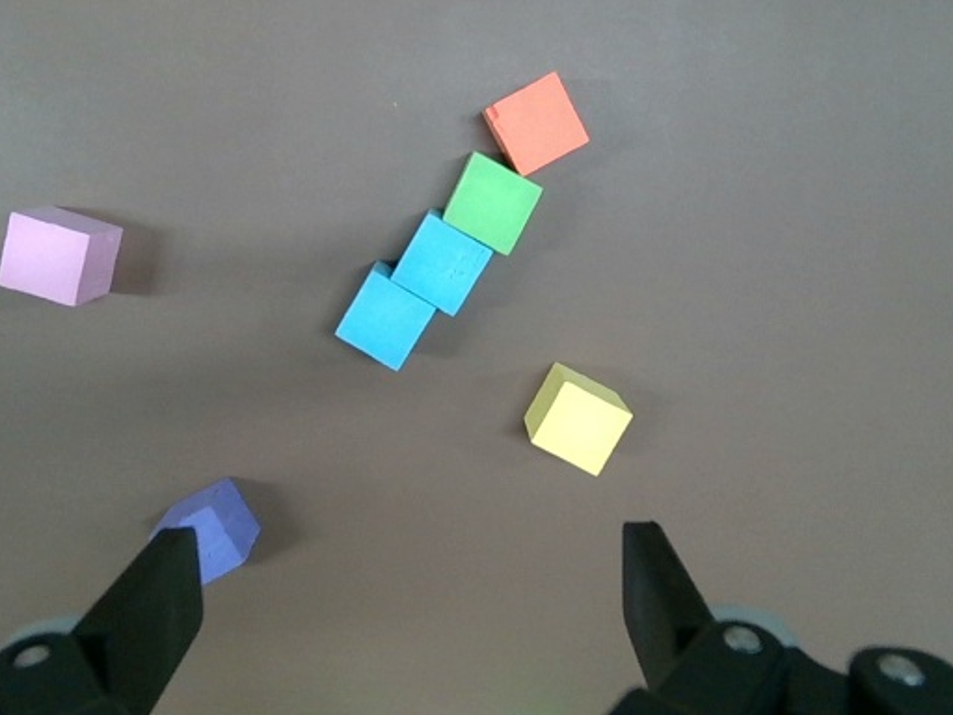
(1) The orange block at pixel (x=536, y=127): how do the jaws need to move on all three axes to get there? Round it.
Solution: 3 inches right, then 5 inches up, then 16 inches forward.
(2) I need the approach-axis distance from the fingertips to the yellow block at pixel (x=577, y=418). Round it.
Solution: Around 16 inches.
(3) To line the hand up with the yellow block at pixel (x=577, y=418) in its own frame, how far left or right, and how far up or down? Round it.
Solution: 4 inches right, then 4 inches down.
